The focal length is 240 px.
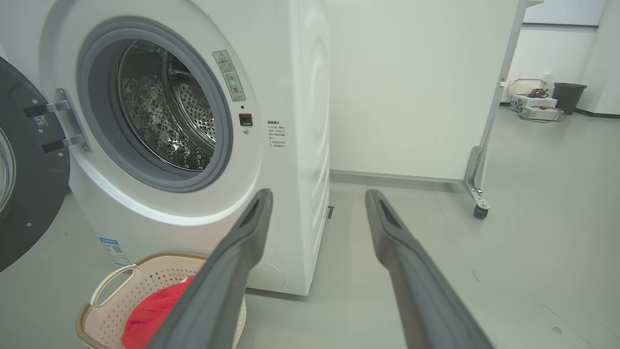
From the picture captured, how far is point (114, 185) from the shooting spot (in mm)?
530

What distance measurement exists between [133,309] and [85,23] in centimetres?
55.0

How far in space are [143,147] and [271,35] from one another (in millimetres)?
414

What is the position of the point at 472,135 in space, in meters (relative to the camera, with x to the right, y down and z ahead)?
(0.619, -0.141, 0.880)

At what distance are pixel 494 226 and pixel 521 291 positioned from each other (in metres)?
0.283

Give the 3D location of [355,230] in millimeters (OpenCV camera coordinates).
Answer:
(166, 196, 820)

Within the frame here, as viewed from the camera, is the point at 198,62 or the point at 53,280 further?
the point at 53,280

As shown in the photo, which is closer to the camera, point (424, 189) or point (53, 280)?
point (53, 280)

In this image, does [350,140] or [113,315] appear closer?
[113,315]

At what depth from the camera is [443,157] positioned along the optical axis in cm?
94.7

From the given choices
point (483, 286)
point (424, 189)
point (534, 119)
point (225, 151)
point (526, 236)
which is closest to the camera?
point (225, 151)

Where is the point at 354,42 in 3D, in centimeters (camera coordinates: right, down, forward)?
(16.1, -44.7, 81.4)

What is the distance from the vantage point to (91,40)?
15.12 inches

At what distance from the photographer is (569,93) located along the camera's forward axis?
6.975 feet

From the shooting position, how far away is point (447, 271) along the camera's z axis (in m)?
0.655

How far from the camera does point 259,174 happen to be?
16.67 inches

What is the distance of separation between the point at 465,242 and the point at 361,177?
514mm

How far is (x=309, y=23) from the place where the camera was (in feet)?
1.239

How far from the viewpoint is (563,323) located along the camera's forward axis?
0.507 meters

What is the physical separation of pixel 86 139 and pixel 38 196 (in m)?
0.135

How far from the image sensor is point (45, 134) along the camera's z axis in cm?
42.0

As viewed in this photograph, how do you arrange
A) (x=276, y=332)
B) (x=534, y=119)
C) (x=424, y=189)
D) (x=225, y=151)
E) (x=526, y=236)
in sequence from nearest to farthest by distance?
1. (x=225, y=151)
2. (x=276, y=332)
3. (x=526, y=236)
4. (x=424, y=189)
5. (x=534, y=119)

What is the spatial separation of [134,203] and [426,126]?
0.954 m
